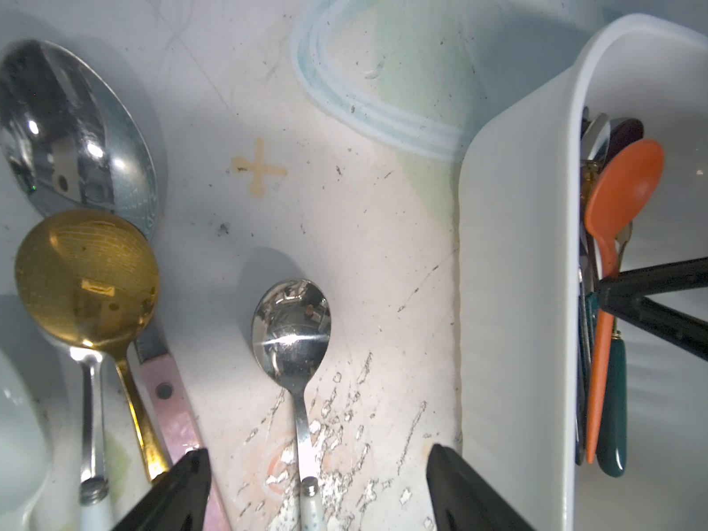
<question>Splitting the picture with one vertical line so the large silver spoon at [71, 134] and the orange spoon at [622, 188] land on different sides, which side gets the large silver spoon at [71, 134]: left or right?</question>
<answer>left</answer>
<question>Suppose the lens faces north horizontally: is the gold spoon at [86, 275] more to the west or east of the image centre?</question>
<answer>west</answer>
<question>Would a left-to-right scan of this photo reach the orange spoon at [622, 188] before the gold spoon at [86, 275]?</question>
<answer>no</answer>
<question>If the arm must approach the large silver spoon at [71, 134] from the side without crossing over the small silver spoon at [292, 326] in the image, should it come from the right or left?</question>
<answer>left</answer>
